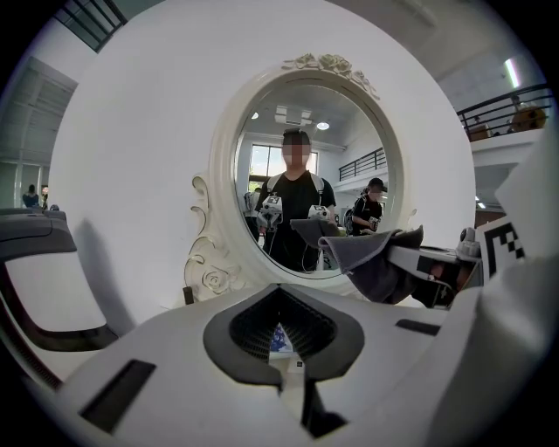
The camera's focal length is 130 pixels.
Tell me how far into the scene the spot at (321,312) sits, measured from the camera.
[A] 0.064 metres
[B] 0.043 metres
[A]
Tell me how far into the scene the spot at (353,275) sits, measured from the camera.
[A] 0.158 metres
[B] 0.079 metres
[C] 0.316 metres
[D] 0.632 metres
[A]
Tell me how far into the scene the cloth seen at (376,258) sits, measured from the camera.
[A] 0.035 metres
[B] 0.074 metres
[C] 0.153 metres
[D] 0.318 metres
[C]
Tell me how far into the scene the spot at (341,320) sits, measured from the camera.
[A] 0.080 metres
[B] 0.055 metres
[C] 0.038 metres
[B]
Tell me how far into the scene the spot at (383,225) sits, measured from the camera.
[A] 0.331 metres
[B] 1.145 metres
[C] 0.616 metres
[A]
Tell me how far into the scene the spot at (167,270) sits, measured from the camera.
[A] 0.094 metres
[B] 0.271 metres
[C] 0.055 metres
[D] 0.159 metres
[B]
